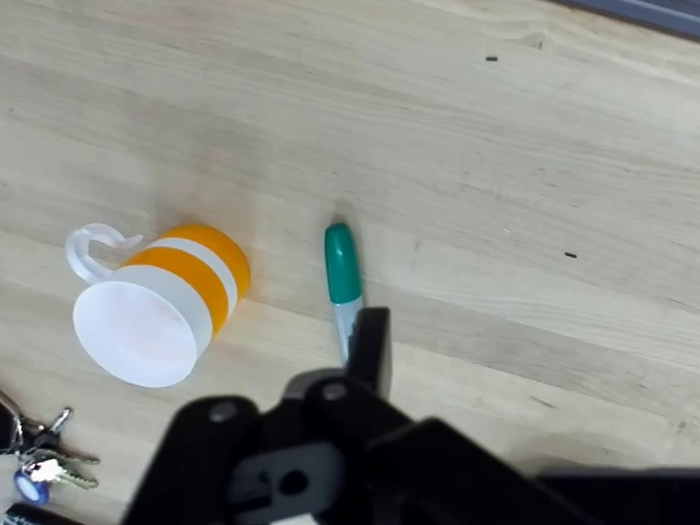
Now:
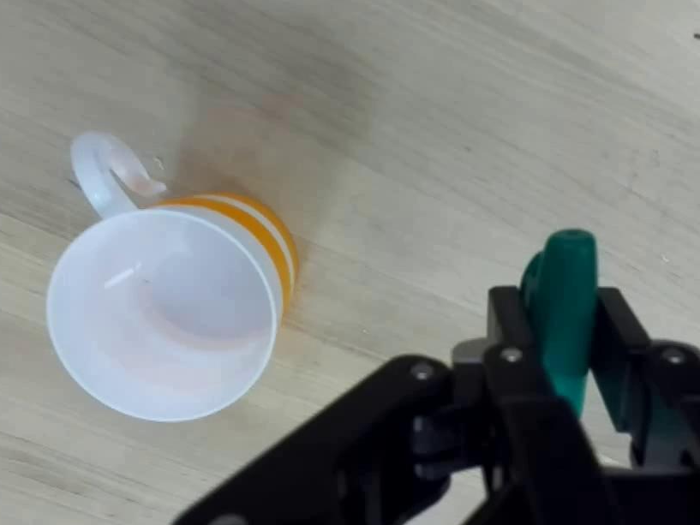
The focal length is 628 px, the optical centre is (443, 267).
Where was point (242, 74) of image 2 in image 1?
[173, 148]
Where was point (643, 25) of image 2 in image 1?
[442, 58]
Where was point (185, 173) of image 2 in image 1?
[161, 214]
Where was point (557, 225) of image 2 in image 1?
[416, 216]
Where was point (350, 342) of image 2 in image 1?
[296, 307]
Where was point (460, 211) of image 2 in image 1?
[343, 216]
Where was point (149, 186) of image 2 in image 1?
[126, 243]
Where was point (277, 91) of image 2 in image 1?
[197, 155]
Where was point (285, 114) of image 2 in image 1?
[208, 169]
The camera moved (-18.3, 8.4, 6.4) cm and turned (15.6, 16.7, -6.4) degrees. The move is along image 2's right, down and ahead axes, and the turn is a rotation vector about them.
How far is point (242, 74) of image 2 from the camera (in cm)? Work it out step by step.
Match in image 1: (173, 148)
Lens distortion: small
With the camera's turn undone = (173, 148) rotated by (-15.6, -16.7, 6.4) degrees = (-64, 270)
Parallax in x = -64 − 242 = -306 px
Pixels from centre = -64 − 443 = -507 px
Depth = (focal length × move right − pixels from centre × move ahead) ÷ parallax = (628 × (-18.3) − (-507) × 6.4) ÷ (-306) = (-11492.4 − (-3244.8)) ÷ (-306) = -8247.6 ÷ (-306) = 27.0 cm
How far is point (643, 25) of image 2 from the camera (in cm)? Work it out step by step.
Match in image 1: (442, 58)
Lens distortion: small
With the camera's turn undone = (442, 58) rotated by (-15.6, -16.7, 6.4) degrees = (272, 223)
Parallax in x = 272 − 643 = -371 px
Pixels from centre = 272 − 443 = -171 px
Depth = (focal length × move right − pixels from centre × move ahead) ÷ parallax = (628 × (-18.3) − (-171) × 6.4) ÷ (-371) = (-11492.4 − (-1094.4)) ÷ (-371) = -10398 ÷ (-371) = 28.0 cm
